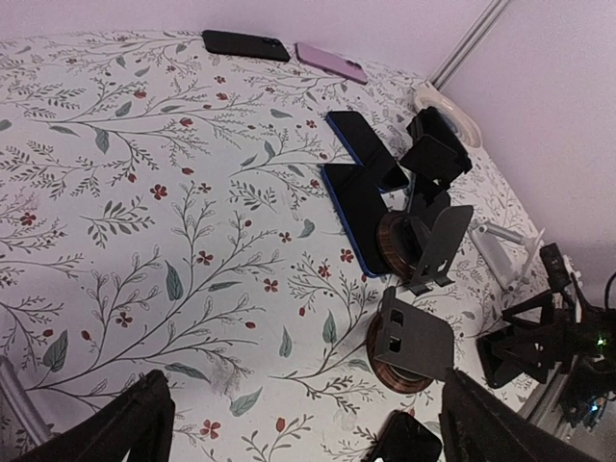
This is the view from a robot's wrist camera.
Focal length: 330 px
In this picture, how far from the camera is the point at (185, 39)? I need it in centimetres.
43.4 centimetres
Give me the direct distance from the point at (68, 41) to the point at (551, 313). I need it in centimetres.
76.8 centimetres
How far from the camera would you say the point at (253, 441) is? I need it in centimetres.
20.6 centimetres
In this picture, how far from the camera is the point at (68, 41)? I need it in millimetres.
336 millimetres
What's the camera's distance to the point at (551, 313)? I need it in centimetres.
33.9 centimetres
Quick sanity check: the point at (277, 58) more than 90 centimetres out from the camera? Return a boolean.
false
